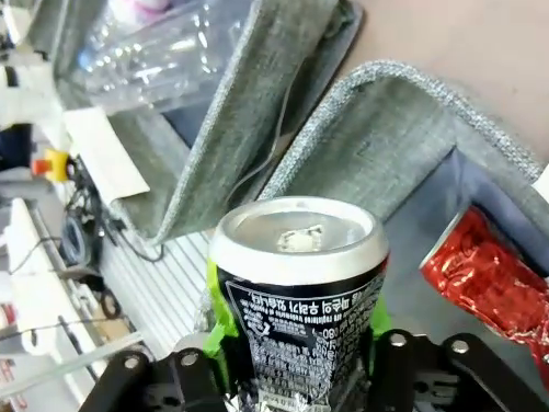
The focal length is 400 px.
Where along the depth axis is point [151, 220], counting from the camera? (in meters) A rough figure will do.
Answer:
0.32
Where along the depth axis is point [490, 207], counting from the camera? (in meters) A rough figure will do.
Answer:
0.22
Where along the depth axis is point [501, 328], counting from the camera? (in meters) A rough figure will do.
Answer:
0.19
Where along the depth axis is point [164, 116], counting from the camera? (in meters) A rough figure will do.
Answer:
0.40
